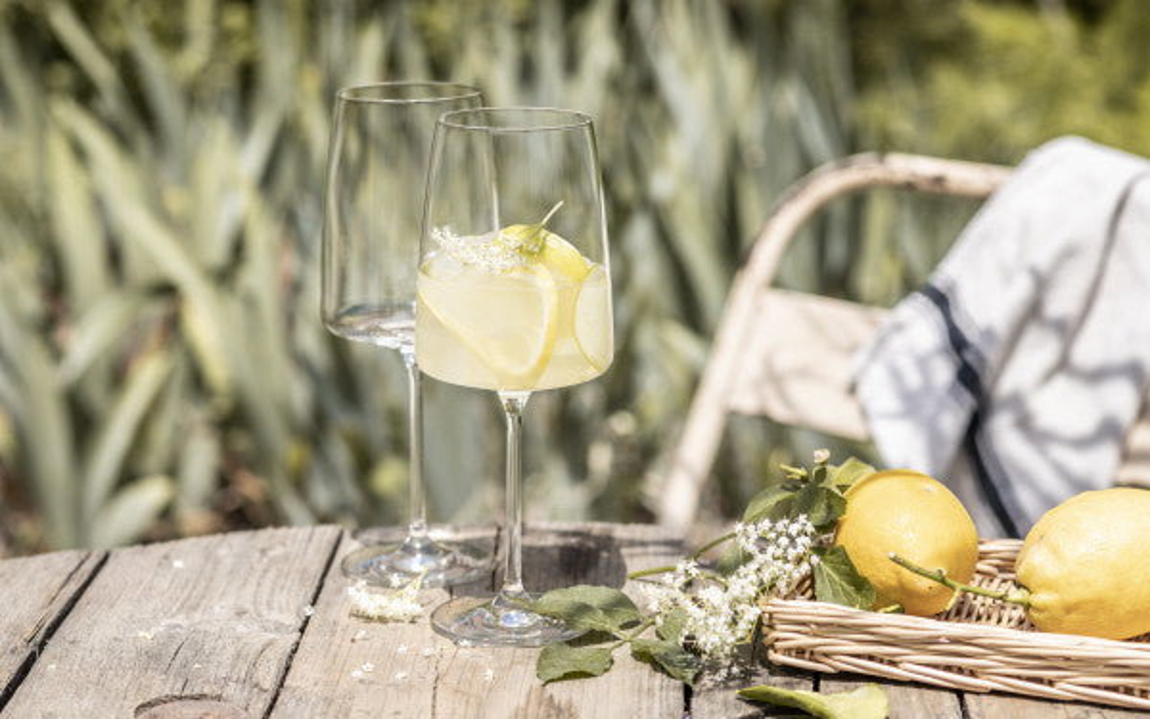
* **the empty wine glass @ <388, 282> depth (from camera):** 107 centimetres.
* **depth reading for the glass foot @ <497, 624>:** 102 centimetres.
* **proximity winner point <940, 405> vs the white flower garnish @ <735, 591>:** The white flower garnish @ <735, 591>.
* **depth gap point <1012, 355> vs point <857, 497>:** 43 centimetres.
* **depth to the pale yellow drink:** 95 centimetres.
